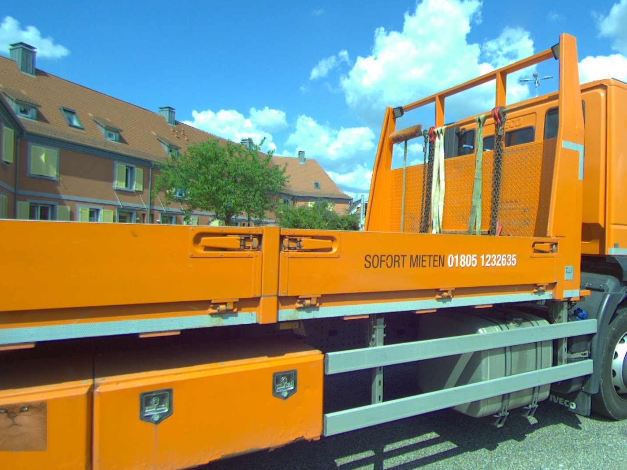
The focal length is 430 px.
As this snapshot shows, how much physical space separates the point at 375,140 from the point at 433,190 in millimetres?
1035

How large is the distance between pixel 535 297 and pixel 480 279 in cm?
70

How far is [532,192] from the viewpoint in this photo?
11.1 feet

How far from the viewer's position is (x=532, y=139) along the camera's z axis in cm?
406

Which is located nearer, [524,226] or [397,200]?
[524,226]

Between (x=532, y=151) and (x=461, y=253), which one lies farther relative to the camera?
(x=532, y=151)

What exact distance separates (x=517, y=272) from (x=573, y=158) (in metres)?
1.07

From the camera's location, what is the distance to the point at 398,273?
2289mm

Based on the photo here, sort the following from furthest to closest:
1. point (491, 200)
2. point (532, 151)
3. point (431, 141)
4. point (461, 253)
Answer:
point (431, 141)
point (491, 200)
point (532, 151)
point (461, 253)

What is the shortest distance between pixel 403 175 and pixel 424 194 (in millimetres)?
478

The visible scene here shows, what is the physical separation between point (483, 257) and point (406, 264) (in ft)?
1.97

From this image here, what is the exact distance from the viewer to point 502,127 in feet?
12.7

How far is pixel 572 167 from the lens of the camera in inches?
122

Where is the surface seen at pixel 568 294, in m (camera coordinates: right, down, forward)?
(1.91, 0.43, 3.10)

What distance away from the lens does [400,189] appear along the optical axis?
4.95 m

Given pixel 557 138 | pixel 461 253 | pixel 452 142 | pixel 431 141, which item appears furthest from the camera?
pixel 452 142

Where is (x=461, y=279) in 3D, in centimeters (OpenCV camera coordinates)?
(88, 26, 250)

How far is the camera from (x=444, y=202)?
433cm

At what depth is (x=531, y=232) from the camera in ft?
11.1

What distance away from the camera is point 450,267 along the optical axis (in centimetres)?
244

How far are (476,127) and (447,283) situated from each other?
6.86 feet

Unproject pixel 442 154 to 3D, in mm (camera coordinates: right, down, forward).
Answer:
(1359, -805, 4450)

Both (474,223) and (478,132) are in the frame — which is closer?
(474,223)
